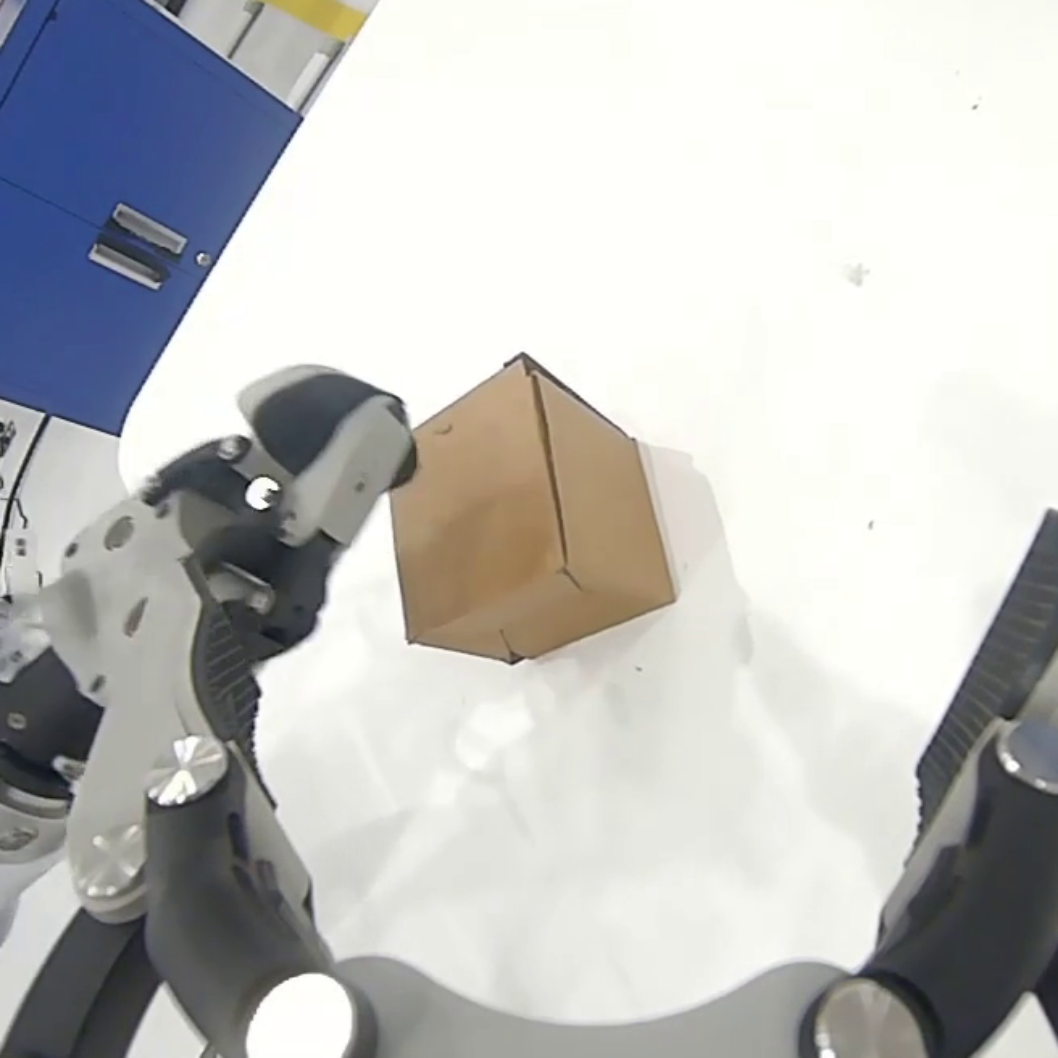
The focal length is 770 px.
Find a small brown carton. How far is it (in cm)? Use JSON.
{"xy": [523, 524], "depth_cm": 28.6}
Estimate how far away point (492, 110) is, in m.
0.481
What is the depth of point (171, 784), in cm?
7.9
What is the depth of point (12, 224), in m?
0.991
